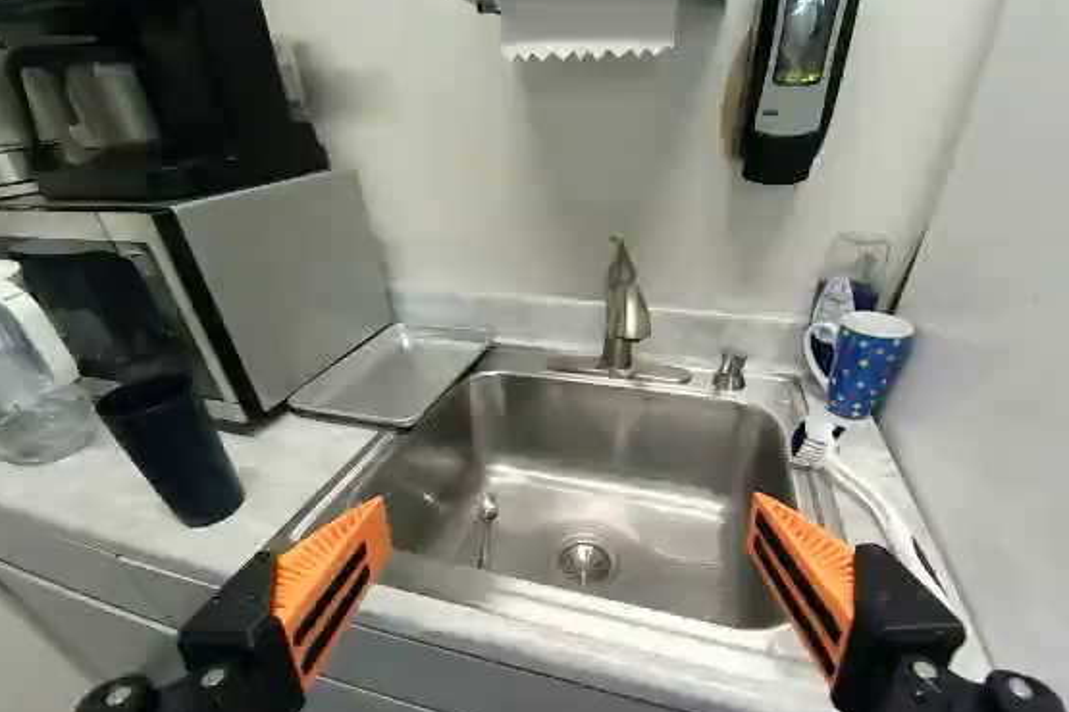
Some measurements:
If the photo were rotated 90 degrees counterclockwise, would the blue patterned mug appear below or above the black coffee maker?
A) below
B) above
B
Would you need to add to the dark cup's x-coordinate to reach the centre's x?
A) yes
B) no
A
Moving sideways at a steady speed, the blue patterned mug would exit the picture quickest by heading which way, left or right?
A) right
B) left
A
